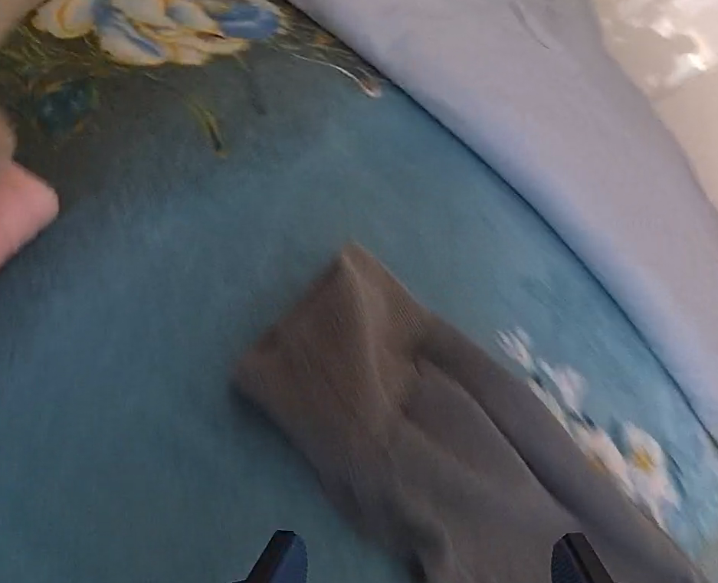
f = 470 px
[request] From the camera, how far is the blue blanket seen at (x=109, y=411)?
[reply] Maybe 0.154 metres.
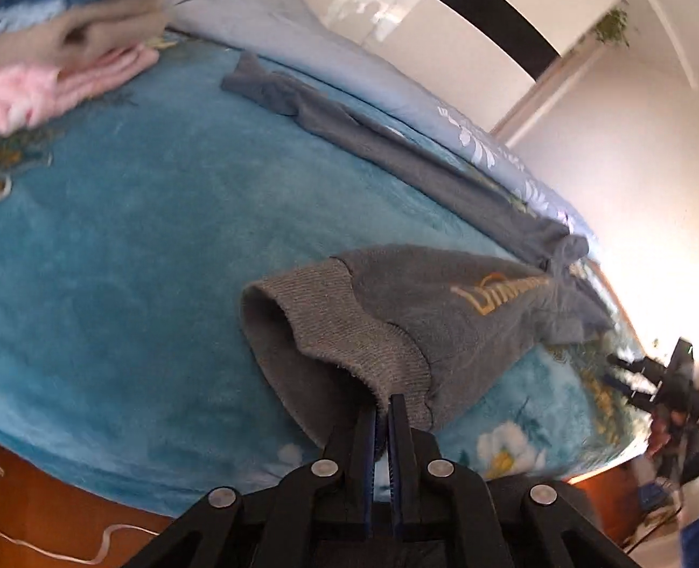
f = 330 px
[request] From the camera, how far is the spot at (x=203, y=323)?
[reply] Maybe 0.144 metres.
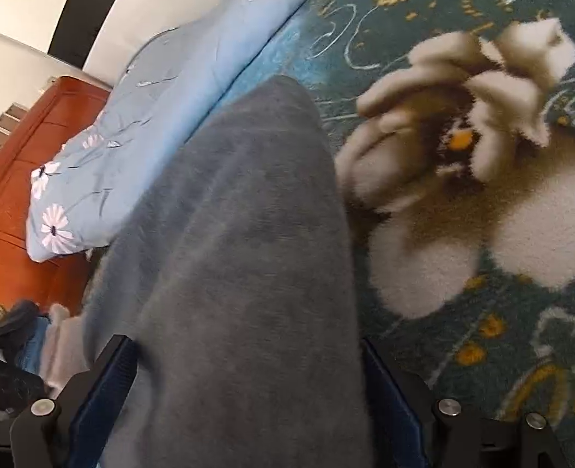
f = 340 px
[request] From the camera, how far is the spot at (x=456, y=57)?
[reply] Maybe 0.148 metres.
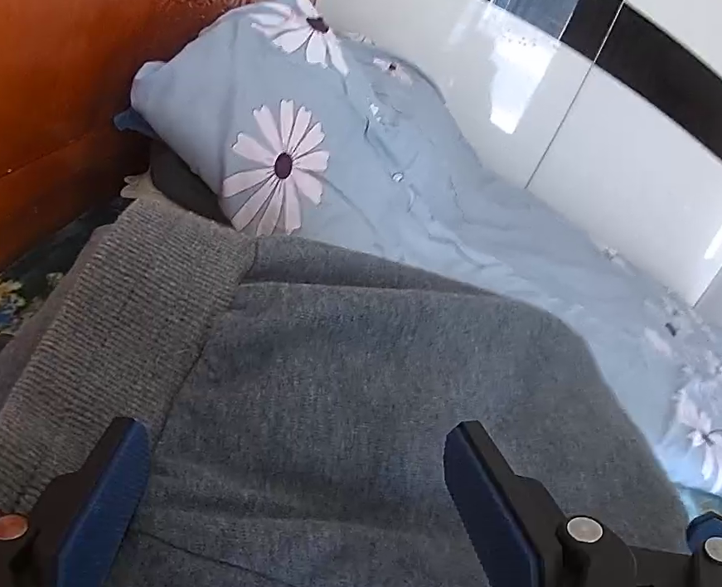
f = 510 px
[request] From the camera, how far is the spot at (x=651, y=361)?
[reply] Maybe 0.941 metres.
